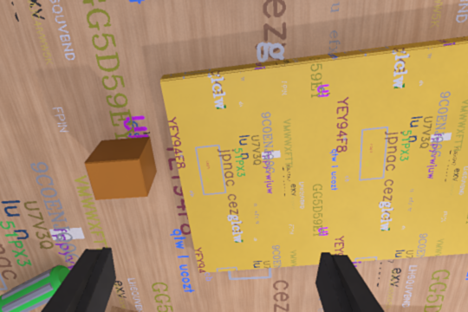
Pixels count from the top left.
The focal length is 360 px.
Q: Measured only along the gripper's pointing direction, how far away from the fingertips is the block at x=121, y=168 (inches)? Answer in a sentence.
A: I'd say 3.7 inches.
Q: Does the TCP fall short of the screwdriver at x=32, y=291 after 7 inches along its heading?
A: No.
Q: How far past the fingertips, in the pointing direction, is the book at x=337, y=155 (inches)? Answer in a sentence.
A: That'd be 4.4 inches.
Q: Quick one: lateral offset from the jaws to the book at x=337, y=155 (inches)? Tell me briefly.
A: Roughly 2.7 inches to the right.
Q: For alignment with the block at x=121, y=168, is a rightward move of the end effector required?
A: No.
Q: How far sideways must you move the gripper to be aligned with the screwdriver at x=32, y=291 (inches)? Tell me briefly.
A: Just about 5.2 inches to the left.
